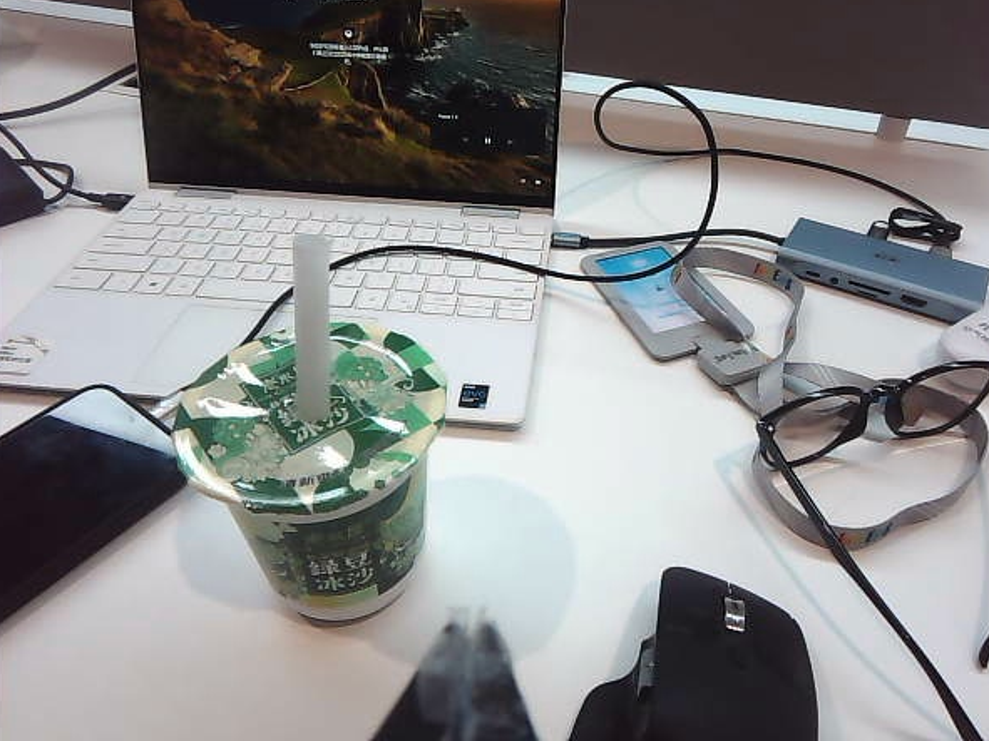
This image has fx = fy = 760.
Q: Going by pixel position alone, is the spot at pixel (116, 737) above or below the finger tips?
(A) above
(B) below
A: B
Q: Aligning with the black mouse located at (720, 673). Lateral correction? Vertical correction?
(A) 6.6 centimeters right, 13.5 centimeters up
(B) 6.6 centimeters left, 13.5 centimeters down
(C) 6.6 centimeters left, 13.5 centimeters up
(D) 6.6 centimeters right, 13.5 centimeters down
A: D
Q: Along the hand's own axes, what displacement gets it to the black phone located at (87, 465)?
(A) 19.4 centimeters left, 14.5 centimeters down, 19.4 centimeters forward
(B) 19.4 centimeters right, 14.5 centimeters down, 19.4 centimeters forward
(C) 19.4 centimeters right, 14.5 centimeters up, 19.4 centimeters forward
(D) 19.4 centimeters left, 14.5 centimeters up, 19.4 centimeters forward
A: A
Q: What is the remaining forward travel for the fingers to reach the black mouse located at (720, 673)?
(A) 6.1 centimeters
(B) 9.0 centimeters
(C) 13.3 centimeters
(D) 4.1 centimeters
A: B
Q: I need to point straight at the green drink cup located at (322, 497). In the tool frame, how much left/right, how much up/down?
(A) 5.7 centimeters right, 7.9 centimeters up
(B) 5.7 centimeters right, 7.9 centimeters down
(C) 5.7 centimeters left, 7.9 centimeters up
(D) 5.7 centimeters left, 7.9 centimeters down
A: D
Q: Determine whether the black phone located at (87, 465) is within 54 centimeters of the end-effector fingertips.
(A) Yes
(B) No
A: A
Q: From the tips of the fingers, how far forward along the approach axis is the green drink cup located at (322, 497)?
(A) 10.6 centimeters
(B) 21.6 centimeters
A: A
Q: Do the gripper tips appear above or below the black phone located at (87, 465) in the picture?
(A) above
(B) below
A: B
